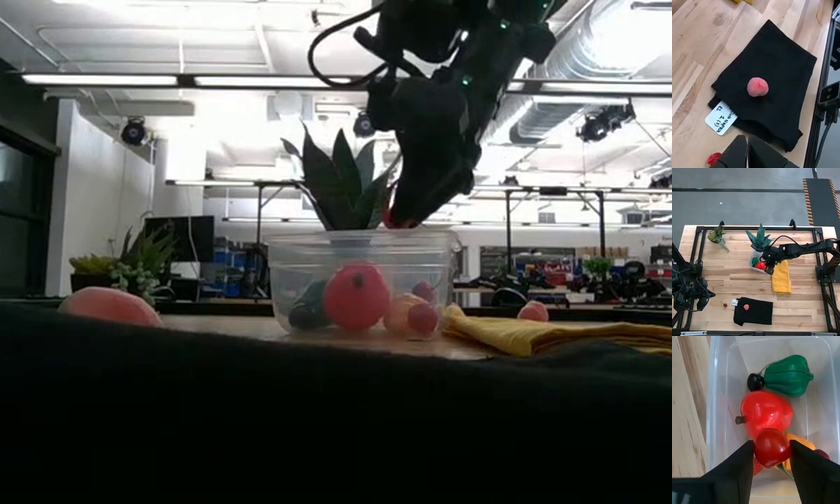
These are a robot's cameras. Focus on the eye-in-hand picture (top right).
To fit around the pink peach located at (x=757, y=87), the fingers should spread 35mm.
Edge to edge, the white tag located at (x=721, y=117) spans 41mm.
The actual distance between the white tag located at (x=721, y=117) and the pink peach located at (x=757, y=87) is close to 77mm.
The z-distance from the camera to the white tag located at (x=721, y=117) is 299mm.
